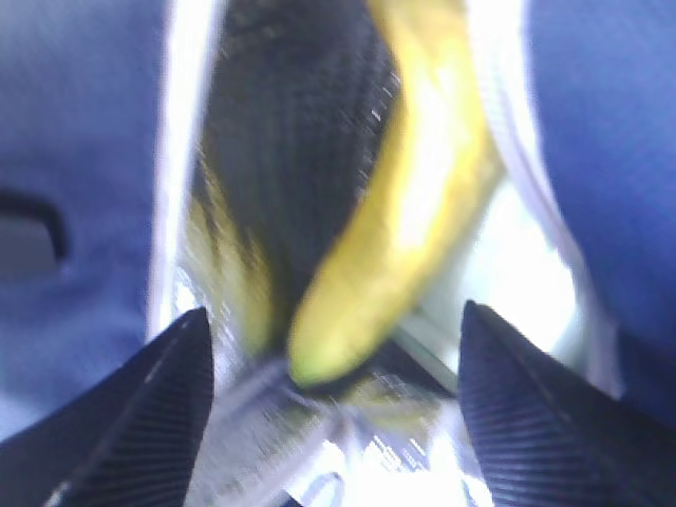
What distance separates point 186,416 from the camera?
10.1 centimetres

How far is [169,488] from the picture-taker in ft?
0.306

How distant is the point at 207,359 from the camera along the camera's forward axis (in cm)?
11.3

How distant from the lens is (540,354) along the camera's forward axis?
0.309 feet

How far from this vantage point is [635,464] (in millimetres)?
63

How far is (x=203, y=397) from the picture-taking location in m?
0.111

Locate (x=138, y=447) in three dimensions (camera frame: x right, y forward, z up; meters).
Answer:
(-0.030, 0.079, -0.032)

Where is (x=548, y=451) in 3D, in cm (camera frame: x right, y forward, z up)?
(3.1, 7.7, -3.2)

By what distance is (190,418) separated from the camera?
0.104m

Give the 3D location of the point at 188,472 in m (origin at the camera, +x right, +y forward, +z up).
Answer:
(-0.030, 0.103, -0.047)

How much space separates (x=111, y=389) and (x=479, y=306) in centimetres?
7.5

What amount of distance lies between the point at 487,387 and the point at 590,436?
3.3cm

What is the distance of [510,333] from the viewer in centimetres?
10.1

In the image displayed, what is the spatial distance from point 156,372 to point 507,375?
61mm

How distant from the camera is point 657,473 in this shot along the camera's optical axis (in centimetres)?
6.0
